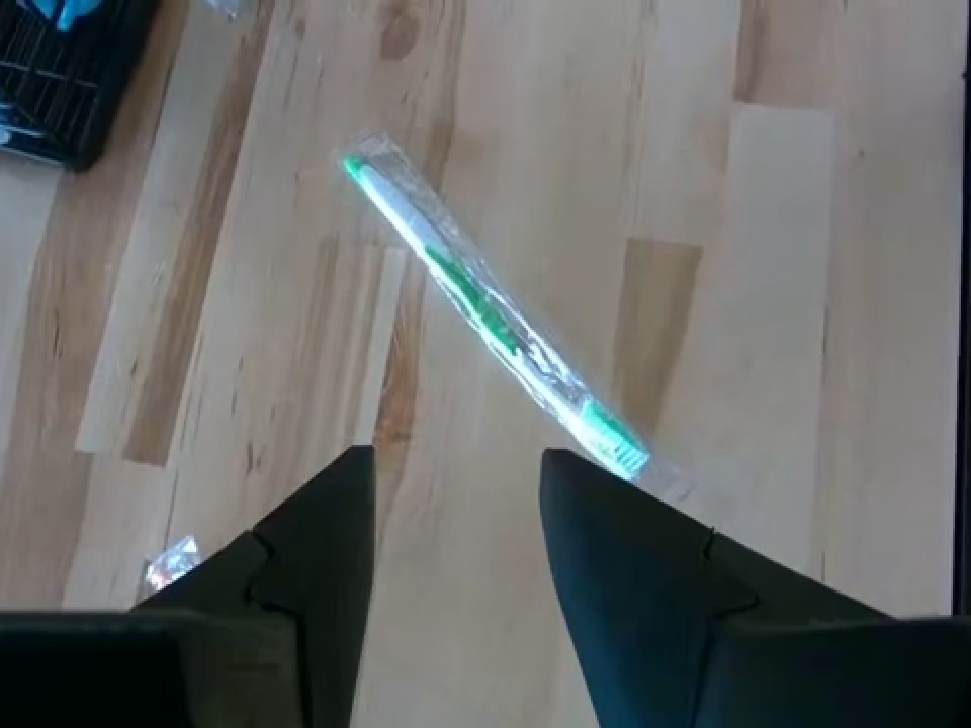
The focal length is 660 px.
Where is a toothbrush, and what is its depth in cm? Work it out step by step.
Pixel: (413, 209)
Endpoints: (358, 145), (636, 480)
Apparent size = √((636 - 358)² + (480 - 145)²) = 435 px
True size ≈ 18.9 cm
Depth = focal length × true size / apparent size = 660 × 18.9 / 435 = 28.7 cm
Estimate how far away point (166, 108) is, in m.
0.318
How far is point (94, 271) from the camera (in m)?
0.305
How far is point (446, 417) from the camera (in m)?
0.275
